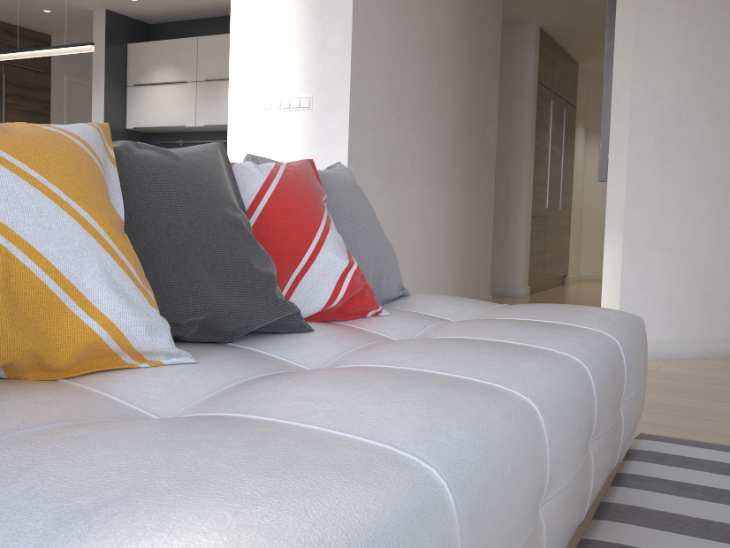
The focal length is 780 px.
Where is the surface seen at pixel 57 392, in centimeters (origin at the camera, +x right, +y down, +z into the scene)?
(-41, 16, 103)

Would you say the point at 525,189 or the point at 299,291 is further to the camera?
the point at 525,189

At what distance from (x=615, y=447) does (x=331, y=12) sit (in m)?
2.83

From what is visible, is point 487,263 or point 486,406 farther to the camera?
point 487,263

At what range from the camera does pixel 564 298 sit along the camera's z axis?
24.1ft

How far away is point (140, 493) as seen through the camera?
25.9 inches

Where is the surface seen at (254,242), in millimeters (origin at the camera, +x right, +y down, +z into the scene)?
(-218, -62, 1545)

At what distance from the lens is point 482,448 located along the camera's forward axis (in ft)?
3.24

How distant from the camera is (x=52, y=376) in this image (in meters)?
1.12

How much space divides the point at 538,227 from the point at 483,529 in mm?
6921

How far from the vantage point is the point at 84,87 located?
8549 millimetres

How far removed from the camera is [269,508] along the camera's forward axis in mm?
659

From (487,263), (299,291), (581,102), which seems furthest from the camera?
(581,102)

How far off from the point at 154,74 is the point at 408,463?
688cm

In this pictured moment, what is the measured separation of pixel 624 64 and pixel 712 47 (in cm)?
50

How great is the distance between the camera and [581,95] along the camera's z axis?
9105 mm

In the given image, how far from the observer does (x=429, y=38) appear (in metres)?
4.84

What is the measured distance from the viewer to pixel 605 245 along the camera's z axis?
4121mm

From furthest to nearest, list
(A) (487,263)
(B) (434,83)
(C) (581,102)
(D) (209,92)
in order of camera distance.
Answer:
(C) (581,102), (D) (209,92), (A) (487,263), (B) (434,83)

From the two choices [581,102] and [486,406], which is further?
[581,102]

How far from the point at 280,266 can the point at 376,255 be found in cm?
53

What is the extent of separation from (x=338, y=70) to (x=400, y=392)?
3.12 meters

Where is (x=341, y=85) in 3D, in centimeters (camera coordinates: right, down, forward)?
(-12, -96, 396)
